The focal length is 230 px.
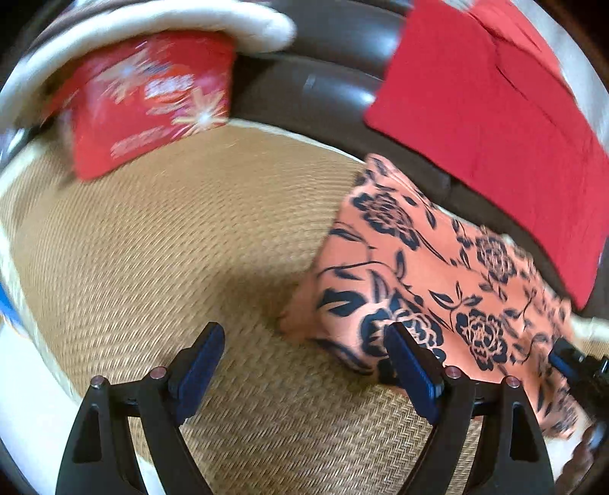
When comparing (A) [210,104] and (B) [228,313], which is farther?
(A) [210,104]

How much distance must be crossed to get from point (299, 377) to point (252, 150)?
0.313 metres

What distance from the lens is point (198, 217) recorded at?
218 mm

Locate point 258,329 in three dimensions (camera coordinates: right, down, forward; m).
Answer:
(-0.034, 0.051, 0.169)

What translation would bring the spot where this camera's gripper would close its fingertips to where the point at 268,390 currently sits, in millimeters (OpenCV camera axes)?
(-24, 55, 14)

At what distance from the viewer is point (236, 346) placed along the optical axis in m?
0.157

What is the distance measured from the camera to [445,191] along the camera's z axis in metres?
0.418

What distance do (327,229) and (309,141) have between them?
26.8cm

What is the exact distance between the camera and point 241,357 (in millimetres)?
154

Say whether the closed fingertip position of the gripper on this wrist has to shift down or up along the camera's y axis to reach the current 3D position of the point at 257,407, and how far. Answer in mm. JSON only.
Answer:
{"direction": "down", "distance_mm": 65}

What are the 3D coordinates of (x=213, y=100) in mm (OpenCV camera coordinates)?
(-166, -296, 331)

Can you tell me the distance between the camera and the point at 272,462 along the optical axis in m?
0.114

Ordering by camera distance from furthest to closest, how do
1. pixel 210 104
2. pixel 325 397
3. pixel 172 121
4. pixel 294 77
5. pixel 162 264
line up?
1. pixel 294 77
2. pixel 210 104
3. pixel 172 121
4. pixel 162 264
5. pixel 325 397

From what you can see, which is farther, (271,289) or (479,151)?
(479,151)

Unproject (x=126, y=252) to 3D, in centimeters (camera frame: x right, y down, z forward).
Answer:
(-16.7, -0.9, 17.5)

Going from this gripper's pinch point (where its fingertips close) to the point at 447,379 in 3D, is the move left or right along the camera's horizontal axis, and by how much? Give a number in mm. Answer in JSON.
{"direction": "right", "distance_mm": 53}

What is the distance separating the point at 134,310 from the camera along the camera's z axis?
5.89 inches

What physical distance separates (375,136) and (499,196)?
0.311 metres

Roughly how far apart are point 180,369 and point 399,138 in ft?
1.599

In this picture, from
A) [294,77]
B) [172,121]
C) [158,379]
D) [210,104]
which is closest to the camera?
[158,379]

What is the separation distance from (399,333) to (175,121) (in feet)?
1.336

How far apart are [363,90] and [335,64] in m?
0.115

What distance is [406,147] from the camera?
398 millimetres

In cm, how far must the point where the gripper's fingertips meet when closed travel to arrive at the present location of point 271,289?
6.7

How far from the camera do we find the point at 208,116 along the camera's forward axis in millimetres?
344

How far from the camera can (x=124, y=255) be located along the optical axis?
0.173 metres

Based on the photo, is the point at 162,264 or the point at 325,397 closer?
the point at 325,397
